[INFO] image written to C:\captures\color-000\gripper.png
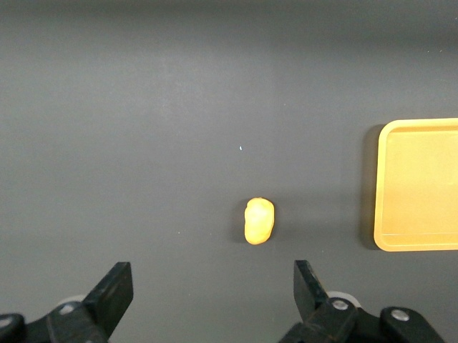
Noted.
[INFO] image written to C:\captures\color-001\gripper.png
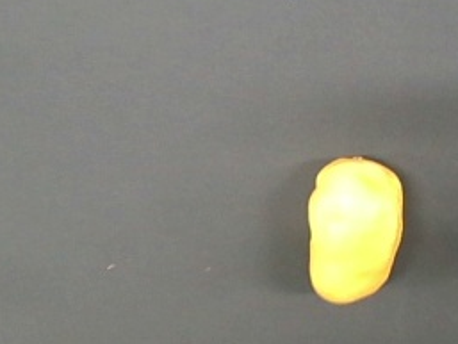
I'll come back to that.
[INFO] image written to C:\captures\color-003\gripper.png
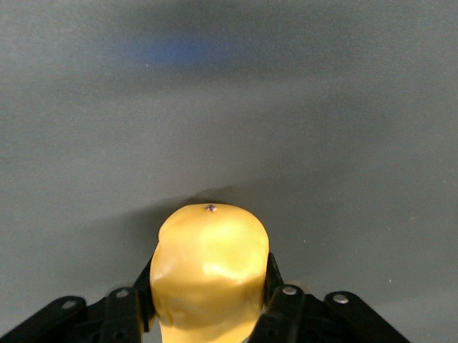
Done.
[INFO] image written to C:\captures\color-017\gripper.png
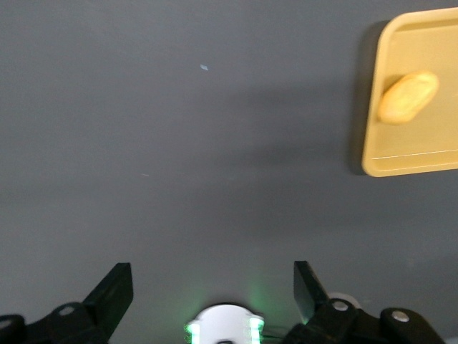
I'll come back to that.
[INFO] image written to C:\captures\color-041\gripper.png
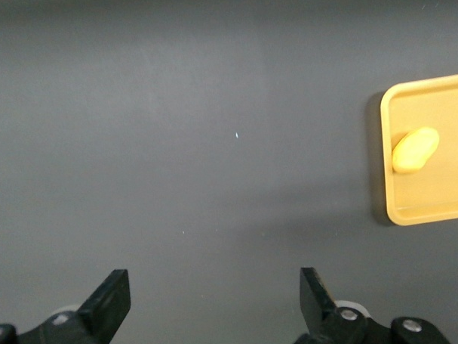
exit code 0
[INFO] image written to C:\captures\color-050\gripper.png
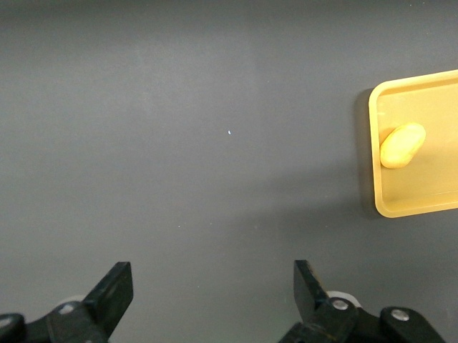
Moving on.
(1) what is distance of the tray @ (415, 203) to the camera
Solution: Around 0.553 m
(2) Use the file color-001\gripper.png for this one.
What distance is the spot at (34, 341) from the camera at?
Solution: Around 0.504 m
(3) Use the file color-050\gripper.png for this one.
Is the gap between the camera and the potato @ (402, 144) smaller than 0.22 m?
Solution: Nope
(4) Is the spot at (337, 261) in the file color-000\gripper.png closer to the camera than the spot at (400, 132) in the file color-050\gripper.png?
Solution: Nope
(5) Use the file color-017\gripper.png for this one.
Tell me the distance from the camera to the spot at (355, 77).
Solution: Around 0.448 m
